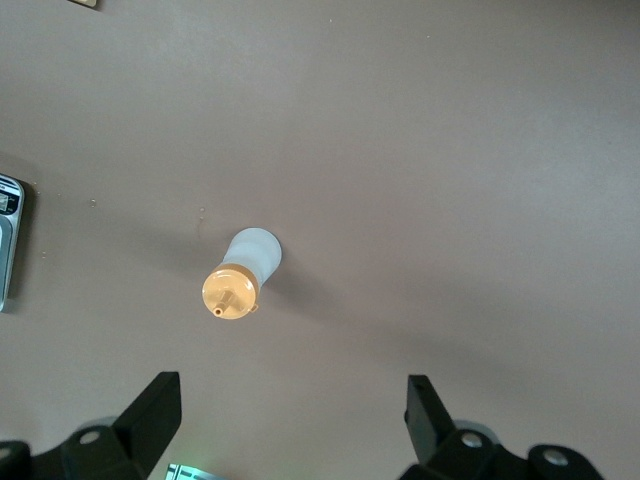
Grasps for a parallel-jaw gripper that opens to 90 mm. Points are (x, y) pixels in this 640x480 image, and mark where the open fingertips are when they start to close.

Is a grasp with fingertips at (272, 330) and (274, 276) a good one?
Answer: No

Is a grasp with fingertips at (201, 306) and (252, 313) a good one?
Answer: Yes

